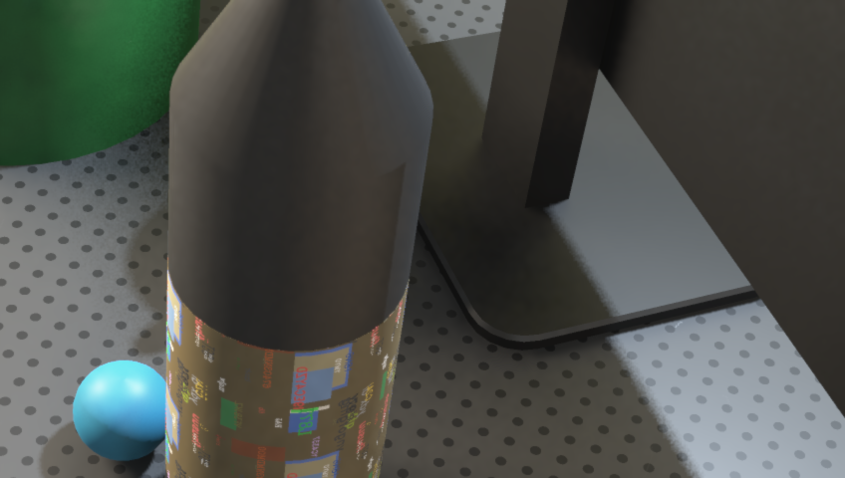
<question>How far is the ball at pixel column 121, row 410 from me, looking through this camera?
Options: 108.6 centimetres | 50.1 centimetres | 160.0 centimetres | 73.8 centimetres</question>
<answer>73.8 centimetres</answer>
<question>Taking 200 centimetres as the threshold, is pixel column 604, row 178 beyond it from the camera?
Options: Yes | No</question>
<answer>No</answer>
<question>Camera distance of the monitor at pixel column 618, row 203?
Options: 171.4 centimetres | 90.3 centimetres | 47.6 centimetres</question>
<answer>90.3 centimetres</answer>
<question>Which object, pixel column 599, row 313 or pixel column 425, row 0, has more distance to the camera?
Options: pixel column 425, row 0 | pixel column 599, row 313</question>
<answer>pixel column 425, row 0</answer>
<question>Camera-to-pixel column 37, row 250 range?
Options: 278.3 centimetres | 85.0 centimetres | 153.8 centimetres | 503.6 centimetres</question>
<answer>85.0 centimetres</answer>
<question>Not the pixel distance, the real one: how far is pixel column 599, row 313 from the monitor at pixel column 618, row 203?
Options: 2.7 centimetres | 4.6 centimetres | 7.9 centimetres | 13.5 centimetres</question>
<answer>7.9 centimetres</answer>
